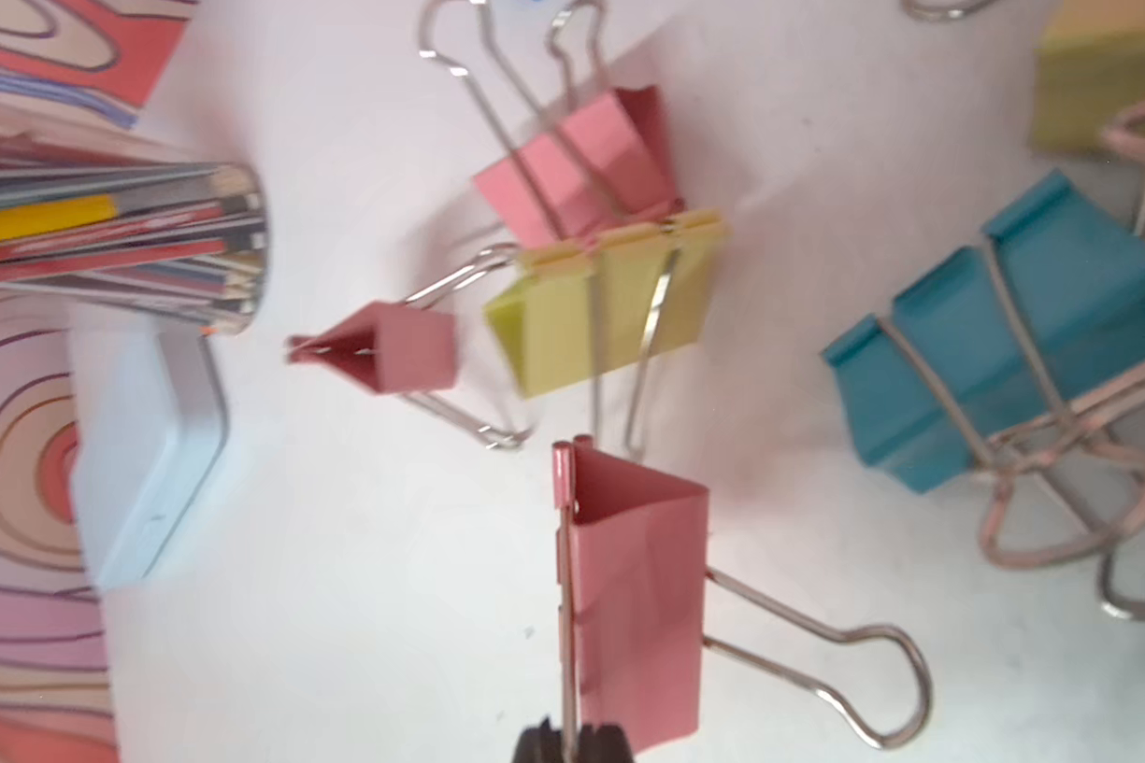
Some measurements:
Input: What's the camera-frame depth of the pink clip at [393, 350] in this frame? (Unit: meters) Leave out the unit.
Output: 0.187
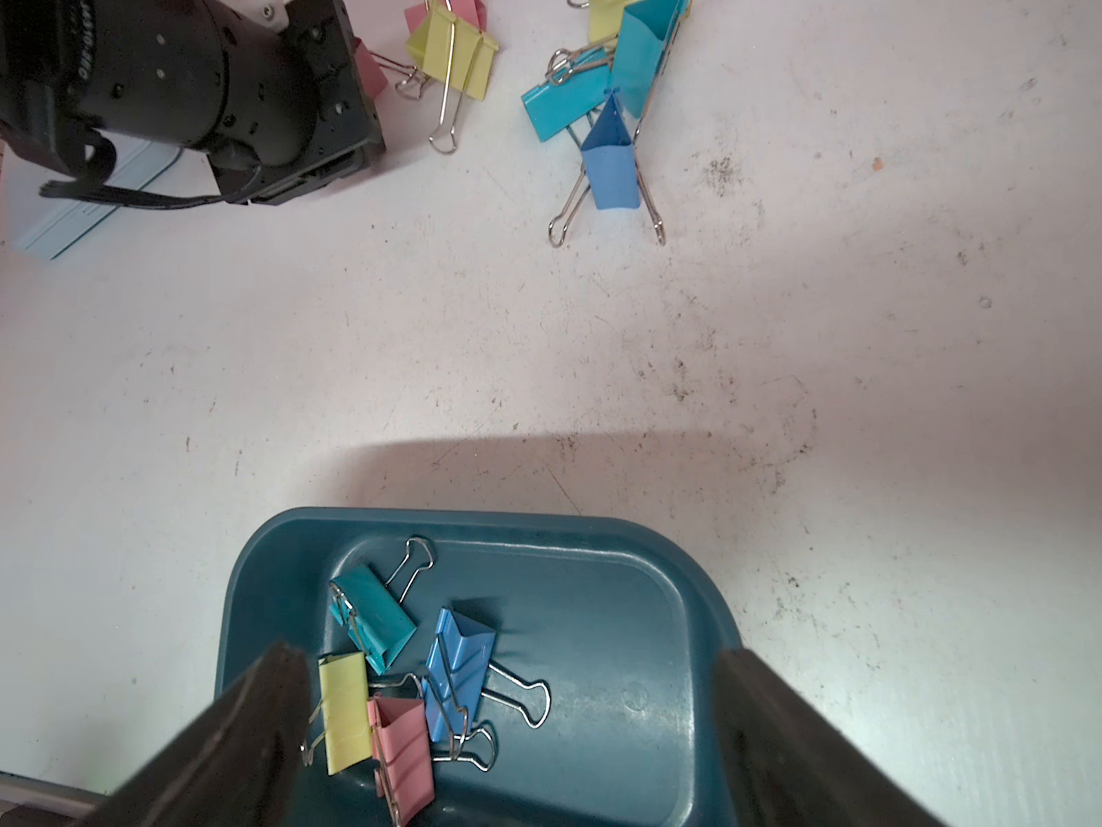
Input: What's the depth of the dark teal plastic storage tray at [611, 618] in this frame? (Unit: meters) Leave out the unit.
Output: 0.236
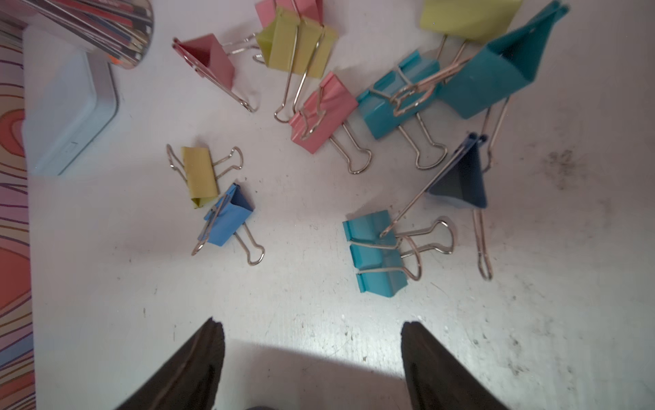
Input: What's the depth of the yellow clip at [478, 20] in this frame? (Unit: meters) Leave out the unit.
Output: 0.136
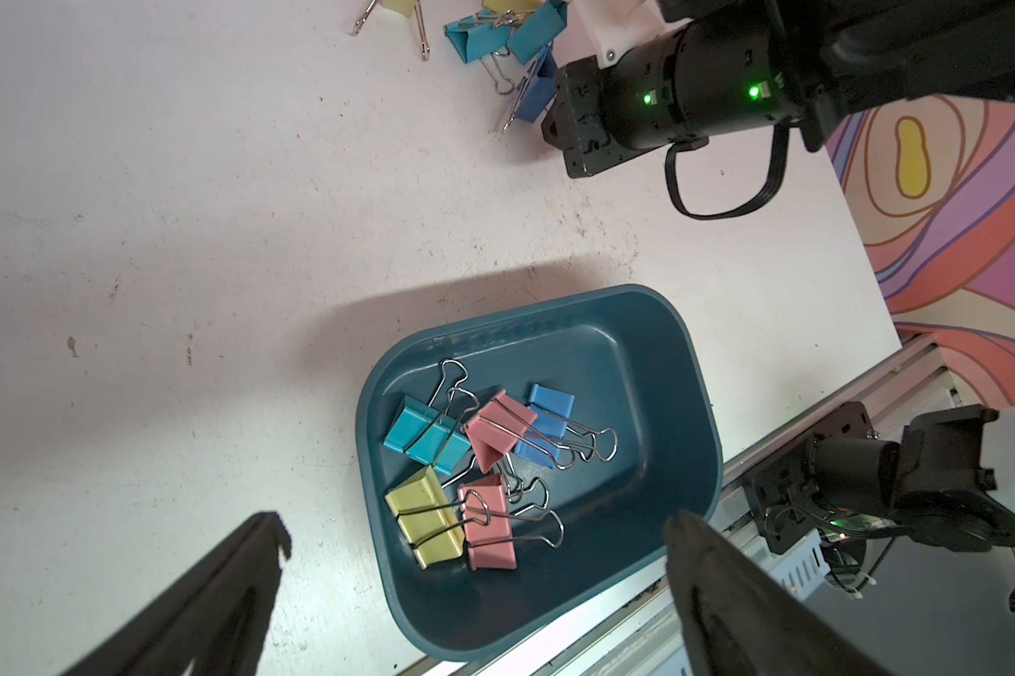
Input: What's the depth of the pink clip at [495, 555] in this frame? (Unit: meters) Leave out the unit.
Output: 0.276
